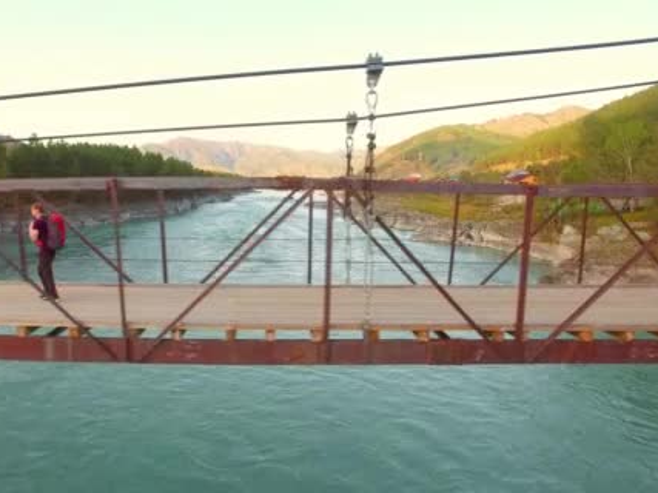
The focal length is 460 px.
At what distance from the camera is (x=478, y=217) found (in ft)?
237

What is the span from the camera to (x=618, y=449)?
598 inches

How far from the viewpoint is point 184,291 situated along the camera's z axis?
9.87m

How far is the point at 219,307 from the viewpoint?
8.77m

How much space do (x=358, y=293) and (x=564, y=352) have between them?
3.93 metres

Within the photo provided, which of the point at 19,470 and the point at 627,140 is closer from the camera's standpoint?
the point at 19,470

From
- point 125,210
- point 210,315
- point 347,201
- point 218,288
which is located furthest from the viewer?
point 125,210

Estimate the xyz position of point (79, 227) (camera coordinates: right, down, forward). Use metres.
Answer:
(-33.42, -2.56, 58.37)

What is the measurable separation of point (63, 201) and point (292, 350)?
239 feet

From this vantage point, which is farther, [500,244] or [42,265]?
[500,244]

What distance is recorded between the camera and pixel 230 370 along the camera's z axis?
1822 cm

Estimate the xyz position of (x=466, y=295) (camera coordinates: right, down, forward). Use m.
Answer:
(2.93, 1.06, 10.43)

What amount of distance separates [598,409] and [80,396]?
18483 millimetres

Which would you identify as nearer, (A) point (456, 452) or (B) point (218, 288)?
(B) point (218, 288)

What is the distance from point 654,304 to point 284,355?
801 centimetres

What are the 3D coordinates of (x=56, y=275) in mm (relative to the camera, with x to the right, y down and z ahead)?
(-18867, 1982, 29990)

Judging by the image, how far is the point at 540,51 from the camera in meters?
6.02

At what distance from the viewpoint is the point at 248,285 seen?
10.4 m

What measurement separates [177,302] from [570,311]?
301 inches

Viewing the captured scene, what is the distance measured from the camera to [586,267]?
123 ft

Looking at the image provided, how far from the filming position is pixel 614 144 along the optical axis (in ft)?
188

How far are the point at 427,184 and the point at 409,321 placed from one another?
99.9 inches

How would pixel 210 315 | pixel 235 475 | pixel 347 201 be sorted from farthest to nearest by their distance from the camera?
pixel 235 475 → pixel 210 315 → pixel 347 201
